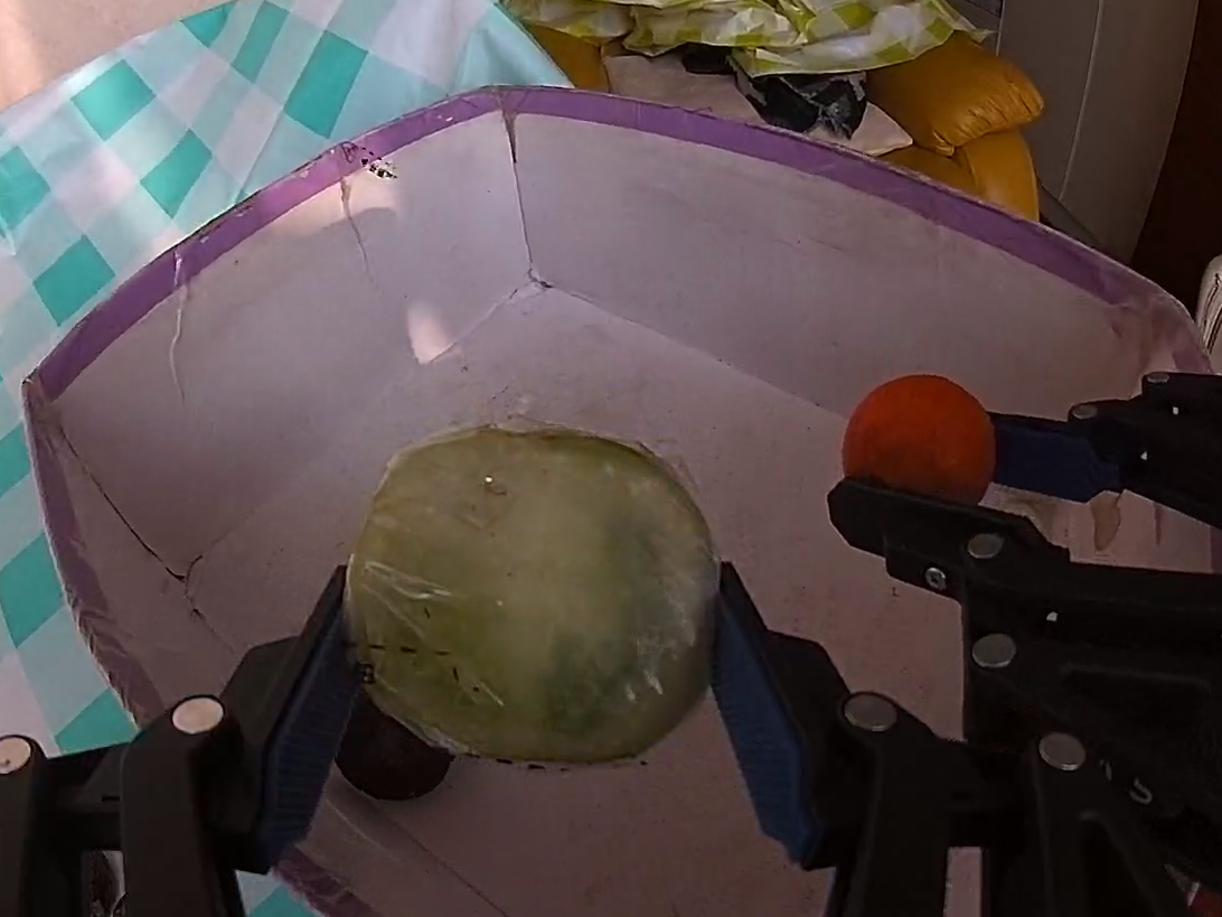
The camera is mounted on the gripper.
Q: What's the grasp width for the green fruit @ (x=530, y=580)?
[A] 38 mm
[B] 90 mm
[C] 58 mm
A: C
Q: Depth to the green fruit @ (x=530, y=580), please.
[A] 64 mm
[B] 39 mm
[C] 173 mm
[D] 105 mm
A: D
